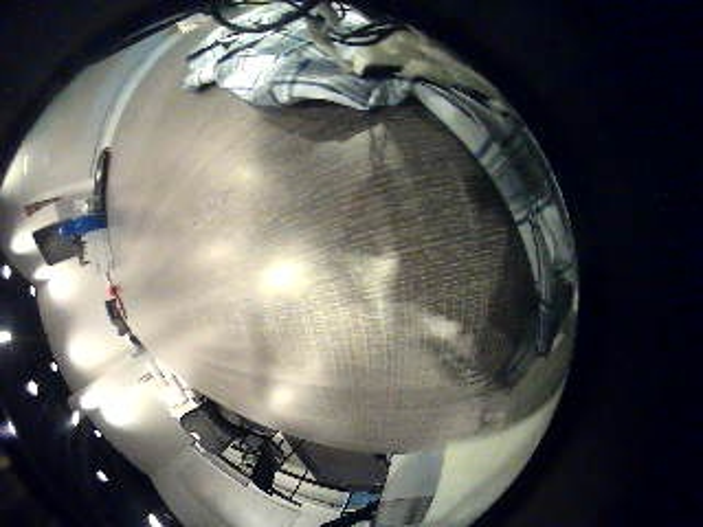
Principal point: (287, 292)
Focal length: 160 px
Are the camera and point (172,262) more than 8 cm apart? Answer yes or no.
yes
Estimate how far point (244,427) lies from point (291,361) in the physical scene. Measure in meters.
about 1.522 m
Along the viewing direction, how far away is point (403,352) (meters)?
about 0.070 m
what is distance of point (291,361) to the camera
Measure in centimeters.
about 11.0 cm
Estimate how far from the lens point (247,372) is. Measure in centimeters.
about 14.5 cm
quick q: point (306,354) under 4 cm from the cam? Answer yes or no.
no
